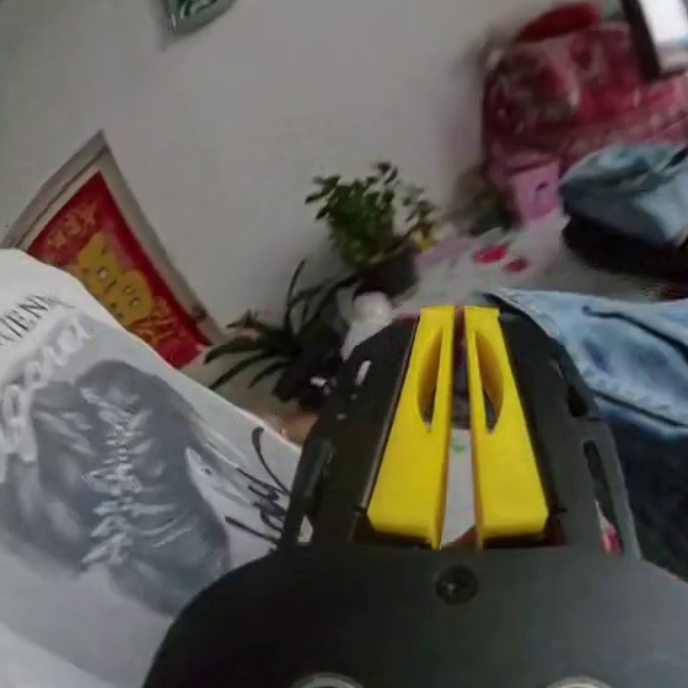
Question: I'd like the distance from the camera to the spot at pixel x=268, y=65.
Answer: 1.42 m

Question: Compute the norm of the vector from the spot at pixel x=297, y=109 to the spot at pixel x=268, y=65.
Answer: 0.29 m

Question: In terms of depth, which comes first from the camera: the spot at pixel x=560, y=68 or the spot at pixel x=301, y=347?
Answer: The spot at pixel x=560, y=68

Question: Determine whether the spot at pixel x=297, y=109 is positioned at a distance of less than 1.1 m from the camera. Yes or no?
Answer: No

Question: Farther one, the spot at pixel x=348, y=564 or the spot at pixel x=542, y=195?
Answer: The spot at pixel x=542, y=195

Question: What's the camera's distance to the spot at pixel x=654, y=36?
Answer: 0.79 m

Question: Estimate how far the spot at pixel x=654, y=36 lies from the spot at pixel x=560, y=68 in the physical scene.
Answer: 0.69 m

